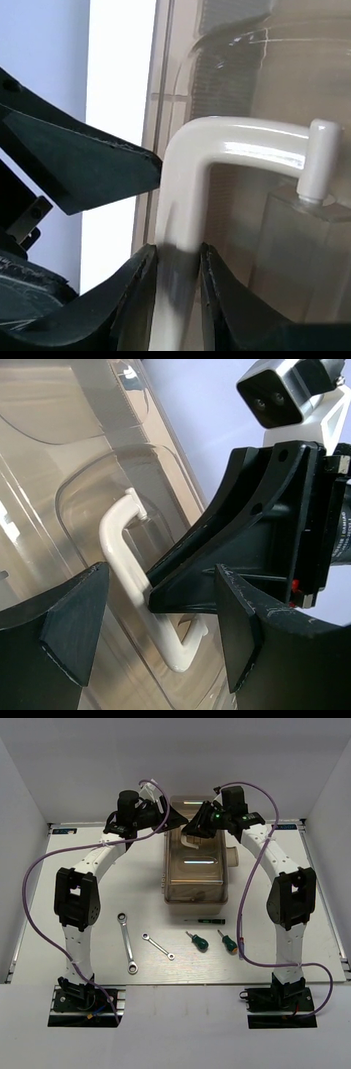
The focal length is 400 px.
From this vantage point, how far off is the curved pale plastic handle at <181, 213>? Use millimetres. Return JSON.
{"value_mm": 138}

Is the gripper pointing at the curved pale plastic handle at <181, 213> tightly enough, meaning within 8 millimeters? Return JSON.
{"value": false}

